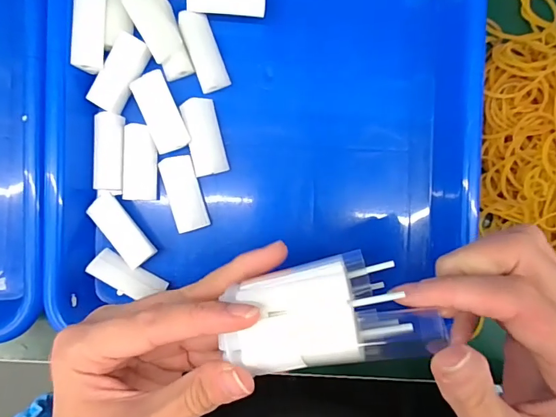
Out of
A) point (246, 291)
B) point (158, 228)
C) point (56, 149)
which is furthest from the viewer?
point (158, 228)

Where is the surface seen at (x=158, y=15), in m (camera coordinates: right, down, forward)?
(-0.070, -0.113, 0.239)

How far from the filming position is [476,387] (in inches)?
5.61

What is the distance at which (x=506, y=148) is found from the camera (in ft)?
0.817

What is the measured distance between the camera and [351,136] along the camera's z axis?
26.2 cm

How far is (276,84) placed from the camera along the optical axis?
0.849ft

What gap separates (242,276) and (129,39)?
0.158 metres

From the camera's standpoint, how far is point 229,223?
26.0 cm

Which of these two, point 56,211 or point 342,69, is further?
point 342,69

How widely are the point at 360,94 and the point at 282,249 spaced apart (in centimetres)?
12.6

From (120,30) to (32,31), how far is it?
47 millimetres

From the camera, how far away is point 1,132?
0.259 metres

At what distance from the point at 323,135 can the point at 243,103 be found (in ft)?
0.179

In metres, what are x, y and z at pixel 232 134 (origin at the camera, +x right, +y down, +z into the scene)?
(-0.029, -0.047, 0.257)

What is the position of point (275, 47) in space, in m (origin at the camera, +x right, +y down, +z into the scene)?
(-0.001, -0.101, 0.256)

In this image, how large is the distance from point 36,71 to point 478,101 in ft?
0.833

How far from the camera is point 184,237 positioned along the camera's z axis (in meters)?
0.258

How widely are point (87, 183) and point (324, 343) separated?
0.173 m

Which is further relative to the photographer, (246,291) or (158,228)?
(158,228)

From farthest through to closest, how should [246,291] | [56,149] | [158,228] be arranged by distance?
[158,228]
[56,149]
[246,291]

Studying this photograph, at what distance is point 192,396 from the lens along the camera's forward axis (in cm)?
15.9

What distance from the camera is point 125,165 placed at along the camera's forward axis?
0.250 meters
